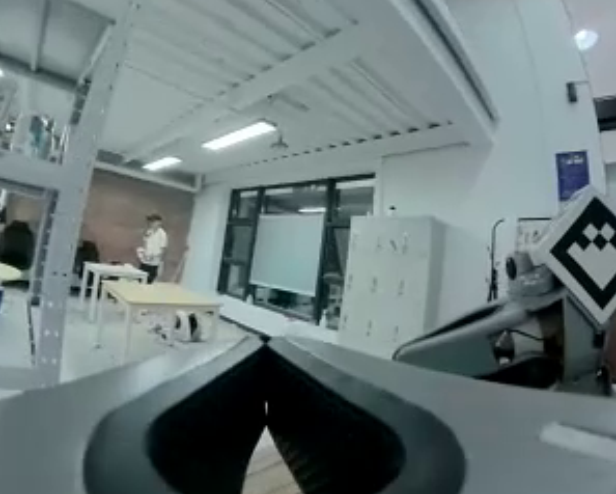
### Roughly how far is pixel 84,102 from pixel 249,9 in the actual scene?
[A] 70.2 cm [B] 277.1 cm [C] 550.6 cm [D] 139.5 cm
D

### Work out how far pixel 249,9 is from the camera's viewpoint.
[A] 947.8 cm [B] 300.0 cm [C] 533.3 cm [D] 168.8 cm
D

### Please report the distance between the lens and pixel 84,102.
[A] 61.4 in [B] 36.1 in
B

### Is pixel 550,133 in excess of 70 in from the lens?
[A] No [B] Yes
B

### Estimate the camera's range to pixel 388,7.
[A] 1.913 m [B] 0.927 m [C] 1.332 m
C

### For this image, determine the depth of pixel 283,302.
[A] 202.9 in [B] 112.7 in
A

